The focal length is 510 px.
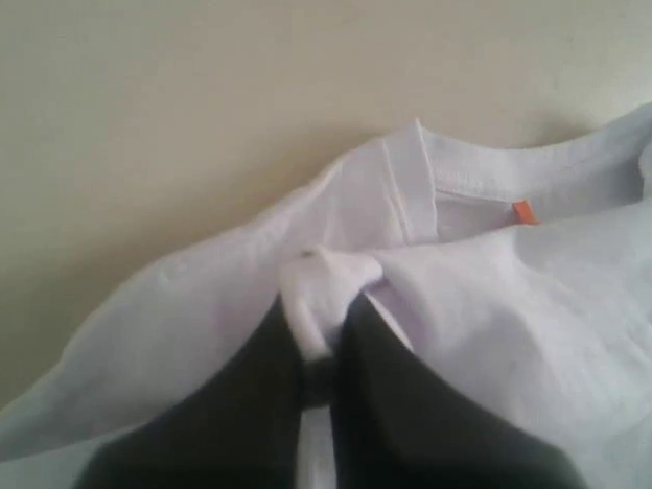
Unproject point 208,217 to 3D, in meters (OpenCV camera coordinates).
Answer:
(-0.044, -0.010, 0.192)

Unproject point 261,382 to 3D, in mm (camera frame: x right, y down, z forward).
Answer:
(-10, 22, 83)

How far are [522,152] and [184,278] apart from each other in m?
0.179

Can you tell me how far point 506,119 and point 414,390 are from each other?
21.1 cm

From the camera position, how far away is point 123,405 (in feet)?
0.575

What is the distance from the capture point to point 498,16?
0.834ft

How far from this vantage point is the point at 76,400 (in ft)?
0.556

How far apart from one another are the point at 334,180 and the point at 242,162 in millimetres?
38

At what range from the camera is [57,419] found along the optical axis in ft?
0.551

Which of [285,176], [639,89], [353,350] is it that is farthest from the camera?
[639,89]

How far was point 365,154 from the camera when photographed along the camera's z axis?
0.213 m

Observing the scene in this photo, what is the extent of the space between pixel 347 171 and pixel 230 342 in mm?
81

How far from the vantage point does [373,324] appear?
0.345ft

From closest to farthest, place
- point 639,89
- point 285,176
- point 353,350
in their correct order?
point 353,350 < point 285,176 < point 639,89

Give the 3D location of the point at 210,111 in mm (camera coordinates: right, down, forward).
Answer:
(-44, -50, 192)

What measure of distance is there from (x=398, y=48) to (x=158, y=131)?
0.114m

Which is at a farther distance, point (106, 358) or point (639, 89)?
point (639, 89)

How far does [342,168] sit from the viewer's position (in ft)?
0.688

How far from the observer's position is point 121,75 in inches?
7.01

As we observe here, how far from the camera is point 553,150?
269mm

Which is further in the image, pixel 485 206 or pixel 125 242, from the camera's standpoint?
pixel 485 206

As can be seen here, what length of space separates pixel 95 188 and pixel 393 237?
4.50 inches

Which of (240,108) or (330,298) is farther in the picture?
(240,108)
